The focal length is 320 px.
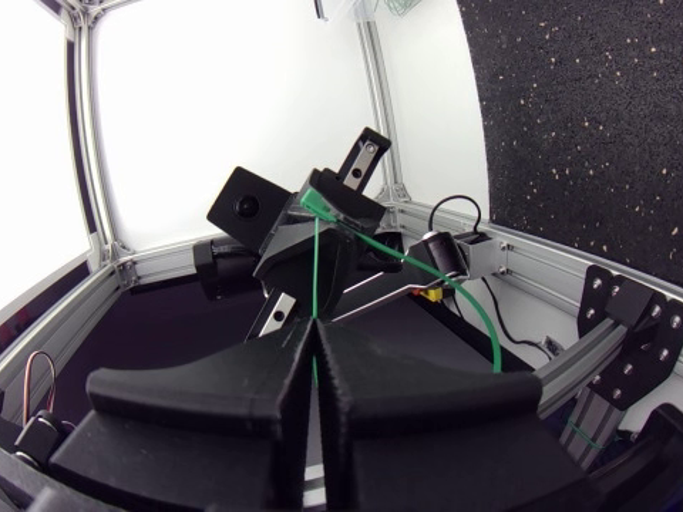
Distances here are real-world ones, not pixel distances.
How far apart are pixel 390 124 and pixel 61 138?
31.86 inches

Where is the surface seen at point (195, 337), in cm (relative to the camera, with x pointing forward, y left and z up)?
(233.7, 114.9, -66.6)

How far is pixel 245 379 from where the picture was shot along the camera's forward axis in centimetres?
4.9

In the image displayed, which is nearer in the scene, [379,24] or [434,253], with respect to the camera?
[434,253]

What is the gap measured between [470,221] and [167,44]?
0.80 meters

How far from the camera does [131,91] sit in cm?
59.1

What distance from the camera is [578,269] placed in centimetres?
32.6

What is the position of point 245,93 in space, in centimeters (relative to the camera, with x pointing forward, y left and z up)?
(68.2, 22.7, 39.1)

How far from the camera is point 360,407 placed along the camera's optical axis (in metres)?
0.04

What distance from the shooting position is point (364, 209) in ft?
0.60

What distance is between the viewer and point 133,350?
2114 millimetres

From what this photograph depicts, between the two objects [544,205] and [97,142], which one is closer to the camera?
[544,205]

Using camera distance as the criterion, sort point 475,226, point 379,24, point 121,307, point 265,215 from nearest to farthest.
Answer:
1. point 265,215
2. point 475,226
3. point 379,24
4. point 121,307

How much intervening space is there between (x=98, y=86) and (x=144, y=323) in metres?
2.58

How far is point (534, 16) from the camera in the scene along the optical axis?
10.73 inches

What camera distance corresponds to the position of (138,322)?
262.0 cm

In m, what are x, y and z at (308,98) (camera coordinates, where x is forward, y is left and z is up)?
(0.731, 0.079, 0.389)

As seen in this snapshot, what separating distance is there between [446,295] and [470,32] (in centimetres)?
53.3

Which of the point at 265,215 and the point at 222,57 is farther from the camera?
the point at 222,57

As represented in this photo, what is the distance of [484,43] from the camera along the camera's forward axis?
1.244 feet

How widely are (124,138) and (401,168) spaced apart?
70.6cm

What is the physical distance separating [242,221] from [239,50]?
674 mm

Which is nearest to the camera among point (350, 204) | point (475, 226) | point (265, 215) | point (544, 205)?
point (350, 204)
